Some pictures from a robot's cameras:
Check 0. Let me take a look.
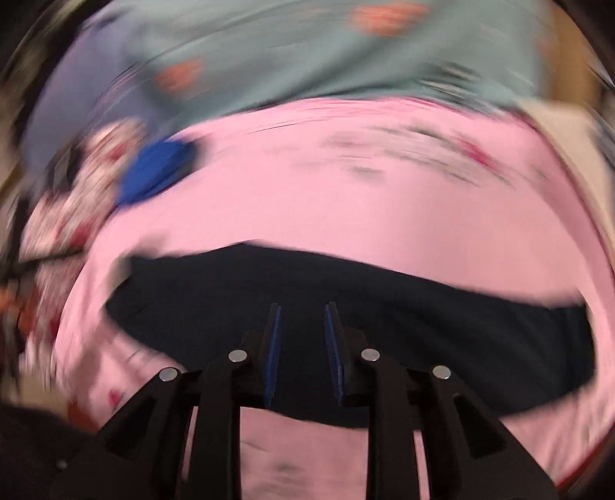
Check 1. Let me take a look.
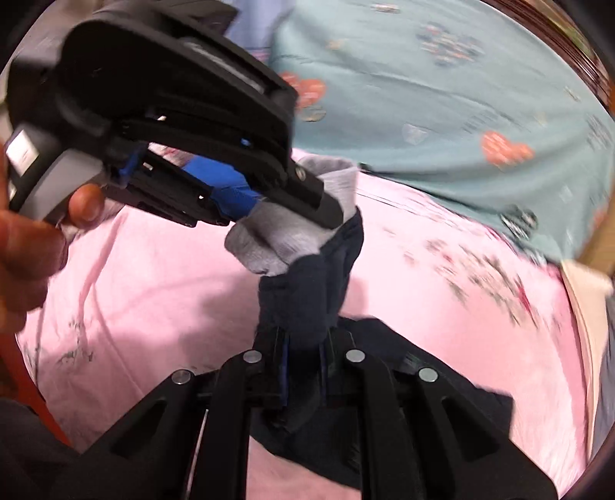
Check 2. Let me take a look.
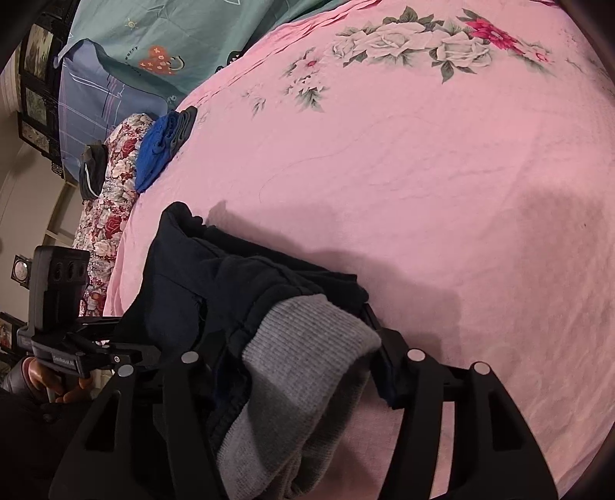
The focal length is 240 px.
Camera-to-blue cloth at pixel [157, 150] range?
44.2 centimeters
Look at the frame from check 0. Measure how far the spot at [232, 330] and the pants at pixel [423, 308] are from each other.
20.7 centimeters
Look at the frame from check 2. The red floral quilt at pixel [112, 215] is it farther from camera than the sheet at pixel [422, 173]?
yep
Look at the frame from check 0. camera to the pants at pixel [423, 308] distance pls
21.7 centimeters
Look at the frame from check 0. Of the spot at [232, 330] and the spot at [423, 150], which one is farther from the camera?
the spot at [423, 150]
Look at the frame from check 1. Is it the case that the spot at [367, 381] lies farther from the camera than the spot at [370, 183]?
nope
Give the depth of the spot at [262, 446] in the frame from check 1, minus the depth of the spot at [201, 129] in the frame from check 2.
-25.8 centimeters
